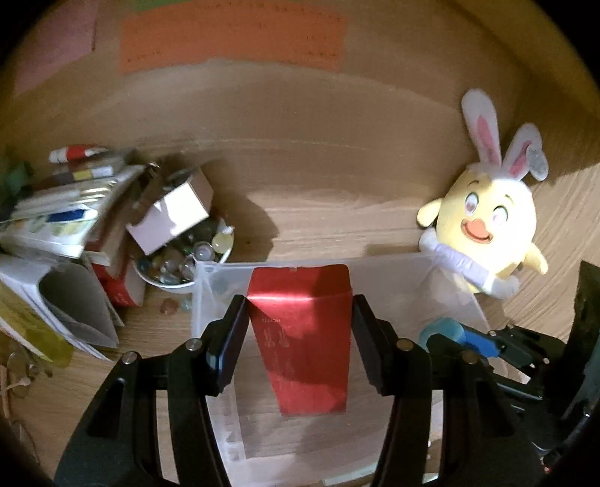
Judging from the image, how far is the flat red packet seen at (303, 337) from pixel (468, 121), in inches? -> about 12.5 inches
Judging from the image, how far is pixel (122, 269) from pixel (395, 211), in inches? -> about 13.9 inches
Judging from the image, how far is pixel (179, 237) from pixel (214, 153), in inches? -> about 3.6 inches
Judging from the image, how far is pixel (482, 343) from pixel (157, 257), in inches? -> about 11.2 inches
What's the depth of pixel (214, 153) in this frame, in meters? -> about 0.208 meters
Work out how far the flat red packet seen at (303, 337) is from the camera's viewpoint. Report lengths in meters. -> about 0.119 meters
